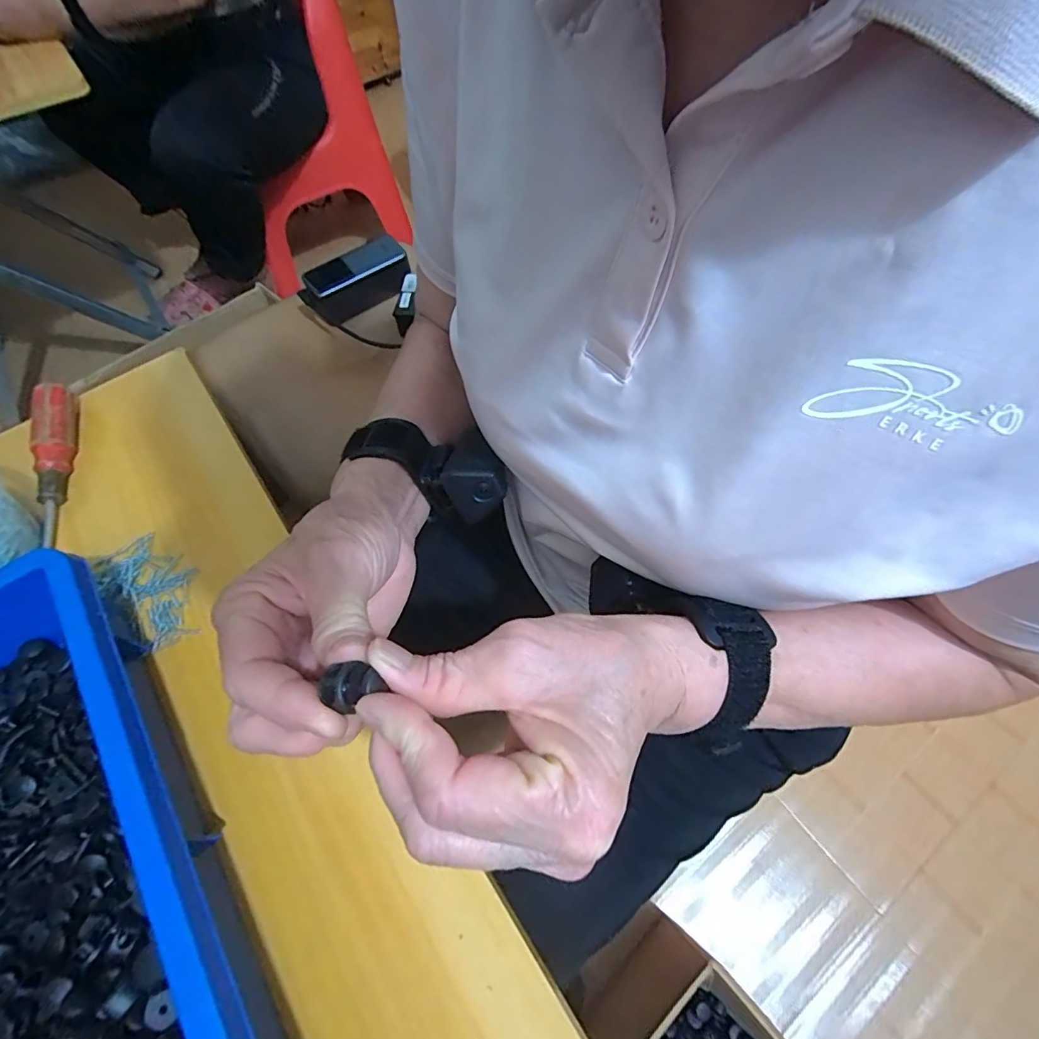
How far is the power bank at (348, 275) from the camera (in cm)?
63.3
